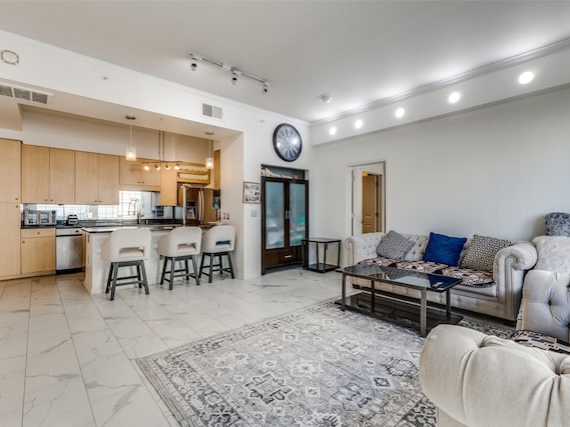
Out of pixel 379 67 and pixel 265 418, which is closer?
pixel 265 418

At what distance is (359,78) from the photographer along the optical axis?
3973 mm

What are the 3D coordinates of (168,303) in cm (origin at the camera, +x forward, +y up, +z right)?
(378, -118, -151)

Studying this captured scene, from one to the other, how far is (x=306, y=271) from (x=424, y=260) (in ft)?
7.64

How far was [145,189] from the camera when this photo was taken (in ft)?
21.8

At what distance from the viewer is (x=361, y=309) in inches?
130

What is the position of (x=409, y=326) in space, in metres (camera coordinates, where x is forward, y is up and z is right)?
(2.84, -1.14, 1.25)

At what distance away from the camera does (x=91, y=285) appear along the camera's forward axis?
425cm

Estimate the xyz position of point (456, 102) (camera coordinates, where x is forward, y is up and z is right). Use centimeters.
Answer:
(384, 152, 235)

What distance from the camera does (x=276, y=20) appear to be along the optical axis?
2.78 metres

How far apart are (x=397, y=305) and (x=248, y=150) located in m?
3.49

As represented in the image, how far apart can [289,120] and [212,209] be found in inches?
96.7

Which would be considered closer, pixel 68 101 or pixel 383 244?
pixel 68 101

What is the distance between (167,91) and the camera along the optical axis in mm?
4128

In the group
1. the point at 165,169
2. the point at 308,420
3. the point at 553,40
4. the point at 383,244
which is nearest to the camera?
the point at 308,420

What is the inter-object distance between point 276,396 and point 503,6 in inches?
145

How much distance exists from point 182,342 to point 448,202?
13.1 feet

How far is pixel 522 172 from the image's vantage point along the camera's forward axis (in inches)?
139

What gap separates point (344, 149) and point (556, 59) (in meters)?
3.28

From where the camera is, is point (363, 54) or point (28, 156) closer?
point (363, 54)

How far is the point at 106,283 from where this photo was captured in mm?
4346

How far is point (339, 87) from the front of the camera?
4.30 m

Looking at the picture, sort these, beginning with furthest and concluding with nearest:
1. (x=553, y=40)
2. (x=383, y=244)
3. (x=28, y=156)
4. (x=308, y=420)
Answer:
(x=28, y=156) → (x=383, y=244) → (x=553, y=40) → (x=308, y=420)
